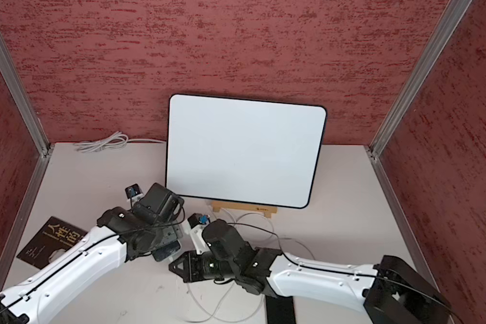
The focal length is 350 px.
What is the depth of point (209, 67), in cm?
102.6
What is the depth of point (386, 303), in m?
0.454
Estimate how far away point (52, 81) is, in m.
1.067
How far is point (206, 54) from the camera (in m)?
0.995
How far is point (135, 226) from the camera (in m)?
0.569
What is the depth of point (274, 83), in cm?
107.2
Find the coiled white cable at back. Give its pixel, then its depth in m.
(84, 146), 1.193 m
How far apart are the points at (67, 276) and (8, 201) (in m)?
0.700
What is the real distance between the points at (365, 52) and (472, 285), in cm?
66.3
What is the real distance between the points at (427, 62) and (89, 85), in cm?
99.5
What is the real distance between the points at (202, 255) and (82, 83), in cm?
66.5
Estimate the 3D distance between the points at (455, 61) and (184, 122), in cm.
72.9
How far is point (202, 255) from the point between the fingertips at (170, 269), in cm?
11.1
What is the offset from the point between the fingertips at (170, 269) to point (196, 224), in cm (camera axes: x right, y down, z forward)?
6.0, -11.1, -5.3
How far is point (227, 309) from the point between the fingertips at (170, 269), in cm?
18.7
